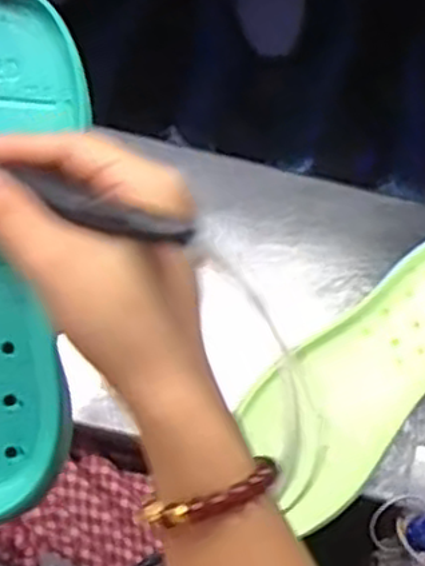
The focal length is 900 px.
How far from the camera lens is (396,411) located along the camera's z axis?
25.03 inches

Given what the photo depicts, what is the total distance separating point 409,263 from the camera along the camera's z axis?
665 millimetres

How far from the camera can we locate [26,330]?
0.393 meters

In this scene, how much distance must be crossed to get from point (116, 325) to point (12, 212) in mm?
56

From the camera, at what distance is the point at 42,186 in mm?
326

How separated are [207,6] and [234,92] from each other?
0.078 meters

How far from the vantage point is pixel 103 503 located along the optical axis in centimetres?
65.6

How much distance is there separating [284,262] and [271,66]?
8.95 inches

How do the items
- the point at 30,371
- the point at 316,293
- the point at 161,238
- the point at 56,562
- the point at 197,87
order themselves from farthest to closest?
1. the point at 197,87
2. the point at 316,293
3. the point at 56,562
4. the point at 30,371
5. the point at 161,238

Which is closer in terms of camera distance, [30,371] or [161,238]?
[161,238]

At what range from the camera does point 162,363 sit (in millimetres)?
305

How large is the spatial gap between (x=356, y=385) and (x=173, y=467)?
349 mm

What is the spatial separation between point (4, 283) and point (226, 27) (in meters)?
0.481

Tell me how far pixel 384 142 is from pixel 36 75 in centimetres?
48.6

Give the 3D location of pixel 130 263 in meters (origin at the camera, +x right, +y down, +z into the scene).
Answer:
(-0.027, -0.006, 0.298)

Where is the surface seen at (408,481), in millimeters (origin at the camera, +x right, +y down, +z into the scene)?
(141, 143, 638)

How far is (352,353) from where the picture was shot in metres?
0.649

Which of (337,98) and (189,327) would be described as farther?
(337,98)

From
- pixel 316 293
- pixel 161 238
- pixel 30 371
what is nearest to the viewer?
pixel 161 238

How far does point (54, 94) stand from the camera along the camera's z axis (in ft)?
1.305

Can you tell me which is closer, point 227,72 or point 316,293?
point 316,293

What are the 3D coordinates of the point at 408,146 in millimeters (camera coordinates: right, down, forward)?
(177, -123, 817)

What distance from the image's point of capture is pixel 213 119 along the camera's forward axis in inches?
31.48
